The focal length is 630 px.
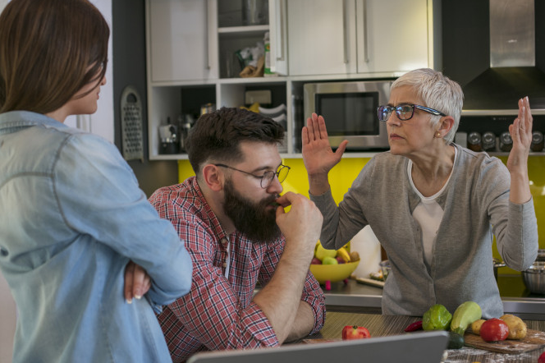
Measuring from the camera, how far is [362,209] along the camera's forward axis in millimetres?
2270

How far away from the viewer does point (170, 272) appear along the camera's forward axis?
3.79ft

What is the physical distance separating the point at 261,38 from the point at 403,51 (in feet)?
2.96

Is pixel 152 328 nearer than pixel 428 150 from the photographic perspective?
Yes

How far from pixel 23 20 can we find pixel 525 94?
285 cm

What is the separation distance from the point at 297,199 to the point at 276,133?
0.21 meters

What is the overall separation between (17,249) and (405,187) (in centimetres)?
138

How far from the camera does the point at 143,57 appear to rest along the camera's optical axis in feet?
12.5

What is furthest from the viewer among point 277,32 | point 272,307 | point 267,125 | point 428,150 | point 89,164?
point 277,32

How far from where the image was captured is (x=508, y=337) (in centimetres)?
169

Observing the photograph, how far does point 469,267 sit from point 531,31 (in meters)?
1.95

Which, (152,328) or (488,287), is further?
(488,287)

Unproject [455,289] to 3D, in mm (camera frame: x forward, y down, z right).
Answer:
(2055, 354, 601)

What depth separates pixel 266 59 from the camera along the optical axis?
11.3ft

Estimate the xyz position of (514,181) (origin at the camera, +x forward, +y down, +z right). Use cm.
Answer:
(177, 0, 68)

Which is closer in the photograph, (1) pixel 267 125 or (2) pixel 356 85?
(1) pixel 267 125

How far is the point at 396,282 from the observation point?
7.23 ft

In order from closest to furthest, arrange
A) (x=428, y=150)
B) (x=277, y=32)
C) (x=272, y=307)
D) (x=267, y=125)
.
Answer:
(x=272, y=307), (x=267, y=125), (x=428, y=150), (x=277, y=32)

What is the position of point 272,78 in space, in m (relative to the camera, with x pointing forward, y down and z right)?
(3.56, -0.58, 0.00)

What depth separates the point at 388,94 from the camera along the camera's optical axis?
3.40 meters

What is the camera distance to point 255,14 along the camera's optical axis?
367 centimetres

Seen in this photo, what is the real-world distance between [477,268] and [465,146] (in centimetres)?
158

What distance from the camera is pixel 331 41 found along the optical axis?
349 centimetres
